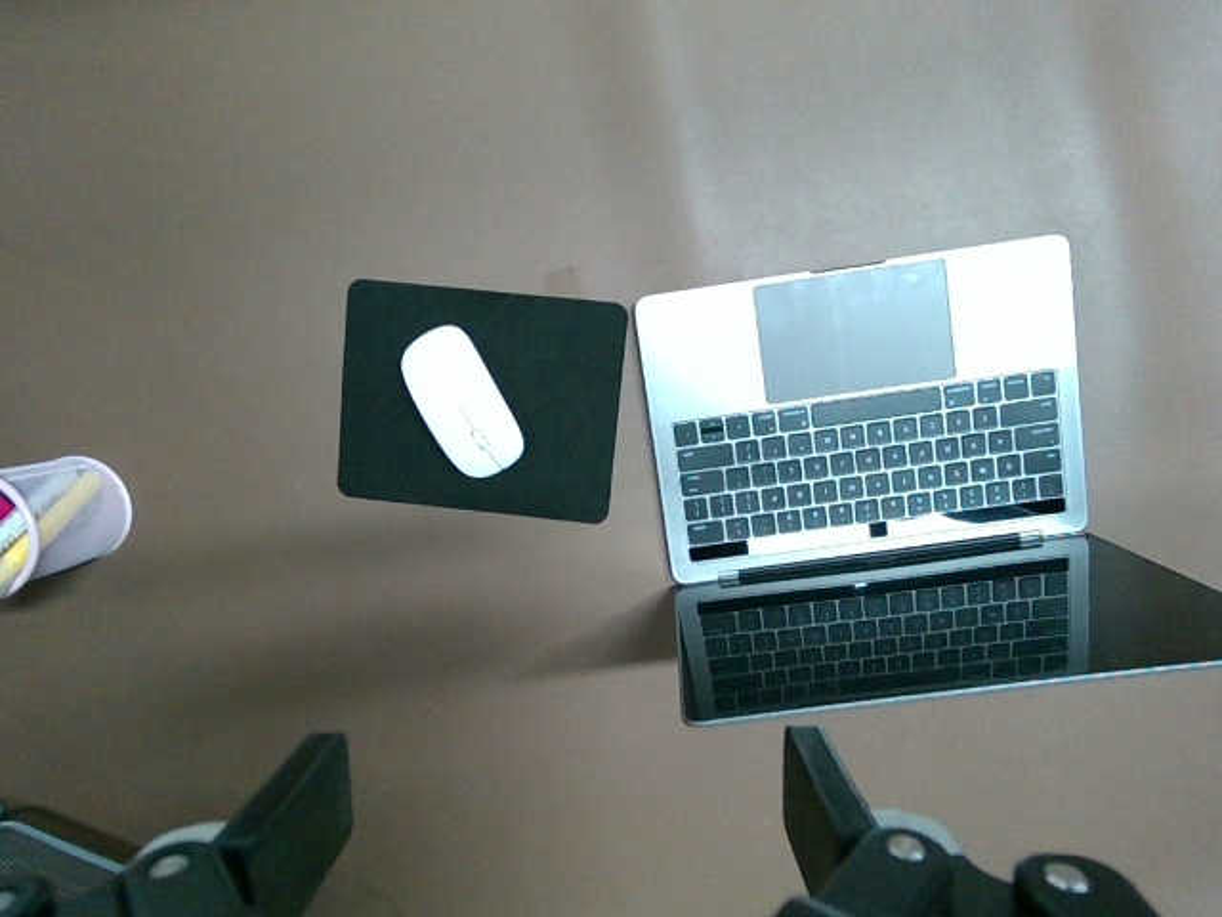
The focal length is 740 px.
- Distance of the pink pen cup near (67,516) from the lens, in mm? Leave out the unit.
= 519
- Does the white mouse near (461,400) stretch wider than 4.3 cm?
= yes
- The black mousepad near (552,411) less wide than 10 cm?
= no
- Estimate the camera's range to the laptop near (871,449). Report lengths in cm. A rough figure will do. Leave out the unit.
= 53
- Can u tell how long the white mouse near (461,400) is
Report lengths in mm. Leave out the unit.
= 112
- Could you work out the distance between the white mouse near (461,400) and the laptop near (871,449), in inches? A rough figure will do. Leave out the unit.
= 12
